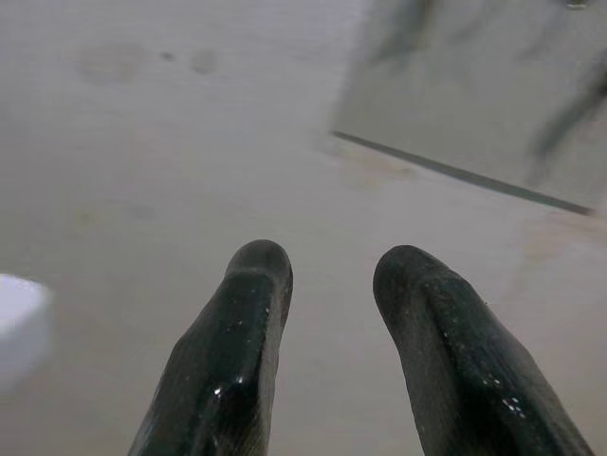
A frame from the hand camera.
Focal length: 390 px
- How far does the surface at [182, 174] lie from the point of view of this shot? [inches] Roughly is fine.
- Approx. 18 in
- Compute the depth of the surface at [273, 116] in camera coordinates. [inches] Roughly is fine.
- Approx. 17 in
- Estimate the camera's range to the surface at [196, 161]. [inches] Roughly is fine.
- Approx. 18 in
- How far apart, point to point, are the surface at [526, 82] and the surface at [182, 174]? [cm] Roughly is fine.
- Approx. 39 cm
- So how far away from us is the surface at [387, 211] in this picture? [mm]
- Approx. 451 mm
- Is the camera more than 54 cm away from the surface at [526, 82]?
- No
